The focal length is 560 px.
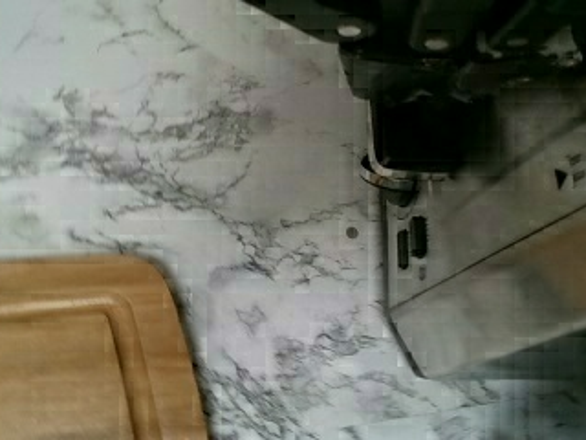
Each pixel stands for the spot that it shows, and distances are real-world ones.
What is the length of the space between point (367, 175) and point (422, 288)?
0.049 metres

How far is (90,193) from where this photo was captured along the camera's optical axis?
0.846 ft

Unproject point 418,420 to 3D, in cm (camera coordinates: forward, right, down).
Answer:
(24.9, 5.5, 8.8)

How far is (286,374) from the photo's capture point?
0.246 meters

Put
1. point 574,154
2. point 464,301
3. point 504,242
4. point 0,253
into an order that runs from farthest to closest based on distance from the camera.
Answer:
point 0,253
point 464,301
point 504,242
point 574,154

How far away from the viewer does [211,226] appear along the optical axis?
0.263 meters

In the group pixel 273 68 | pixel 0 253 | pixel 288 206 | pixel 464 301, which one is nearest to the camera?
pixel 464 301

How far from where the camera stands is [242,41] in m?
0.299

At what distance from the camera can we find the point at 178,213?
0.262 metres

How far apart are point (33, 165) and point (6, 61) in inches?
2.24

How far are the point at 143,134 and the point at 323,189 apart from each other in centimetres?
9.0

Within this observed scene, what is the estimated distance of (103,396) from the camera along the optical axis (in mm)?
214

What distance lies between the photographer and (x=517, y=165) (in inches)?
6.00

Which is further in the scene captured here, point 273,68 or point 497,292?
point 273,68

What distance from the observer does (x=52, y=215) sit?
0.252 meters

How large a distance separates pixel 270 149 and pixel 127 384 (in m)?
0.127

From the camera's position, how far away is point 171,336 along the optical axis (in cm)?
22.5

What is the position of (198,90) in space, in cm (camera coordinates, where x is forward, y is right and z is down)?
(28.5, -4.7, -6.5)

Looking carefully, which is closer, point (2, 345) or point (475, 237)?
point (475, 237)

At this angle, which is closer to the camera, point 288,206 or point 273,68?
point 288,206

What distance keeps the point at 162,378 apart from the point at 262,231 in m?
0.081

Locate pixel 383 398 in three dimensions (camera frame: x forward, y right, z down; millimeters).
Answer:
(250, 40, 79)

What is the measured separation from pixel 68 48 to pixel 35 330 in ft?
0.463
